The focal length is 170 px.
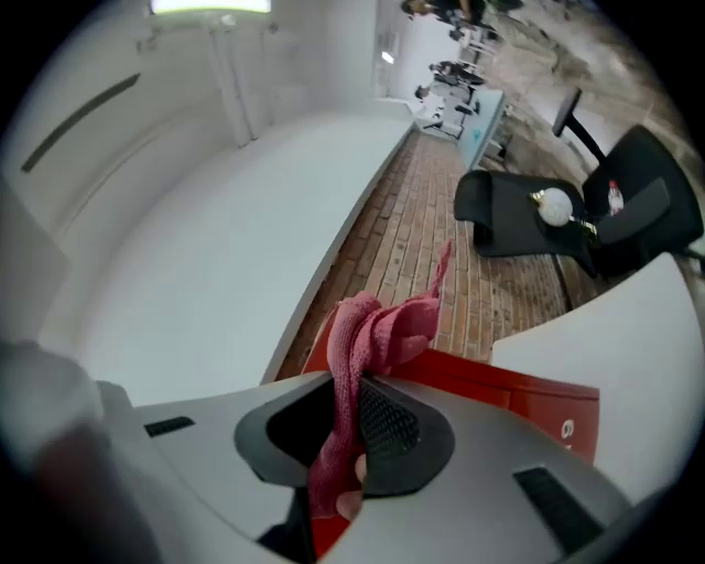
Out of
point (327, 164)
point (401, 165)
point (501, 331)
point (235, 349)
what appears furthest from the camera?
point (401, 165)

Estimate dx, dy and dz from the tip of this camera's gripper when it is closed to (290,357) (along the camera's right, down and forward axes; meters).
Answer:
(-0.176, 0.162, 0.364)

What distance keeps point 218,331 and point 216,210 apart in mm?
590

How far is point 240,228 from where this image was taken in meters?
0.546

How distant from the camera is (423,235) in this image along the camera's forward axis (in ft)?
2.384

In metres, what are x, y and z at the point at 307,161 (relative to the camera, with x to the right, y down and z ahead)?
(-0.241, -0.723, 0.804)

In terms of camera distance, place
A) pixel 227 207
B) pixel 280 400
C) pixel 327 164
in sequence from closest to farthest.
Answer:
1. pixel 280 400
2. pixel 227 207
3. pixel 327 164

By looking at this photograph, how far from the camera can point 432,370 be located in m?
0.133

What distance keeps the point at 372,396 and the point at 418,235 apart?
77.6 centimetres

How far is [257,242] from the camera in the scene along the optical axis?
512 mm

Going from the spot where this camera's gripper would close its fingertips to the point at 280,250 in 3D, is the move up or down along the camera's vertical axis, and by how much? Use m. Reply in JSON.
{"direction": "up", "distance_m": 0.170}

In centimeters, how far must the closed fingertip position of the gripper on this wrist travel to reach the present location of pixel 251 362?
35.5

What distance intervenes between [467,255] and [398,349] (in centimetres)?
79.1

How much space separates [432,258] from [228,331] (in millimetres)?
773

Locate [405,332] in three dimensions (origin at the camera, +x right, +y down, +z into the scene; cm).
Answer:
(4.0, 3.3, 11.5)

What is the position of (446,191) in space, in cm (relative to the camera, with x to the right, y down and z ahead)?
(65.2, -65.0, 93.6)

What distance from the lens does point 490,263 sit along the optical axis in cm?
65.9

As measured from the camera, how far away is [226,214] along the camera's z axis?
1.937ft

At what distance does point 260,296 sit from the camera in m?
0.424

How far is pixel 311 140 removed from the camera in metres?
0.997

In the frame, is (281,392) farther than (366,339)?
No

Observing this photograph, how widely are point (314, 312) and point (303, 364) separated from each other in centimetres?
16.9

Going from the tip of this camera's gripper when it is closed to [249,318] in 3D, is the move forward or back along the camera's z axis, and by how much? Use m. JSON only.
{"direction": "forward", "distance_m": 0.288}

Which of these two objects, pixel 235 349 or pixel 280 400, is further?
pixel 235 349

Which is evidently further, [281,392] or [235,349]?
[235,349]

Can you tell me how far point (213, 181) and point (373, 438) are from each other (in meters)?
1.339

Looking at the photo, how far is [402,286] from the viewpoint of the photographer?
23.64 inches
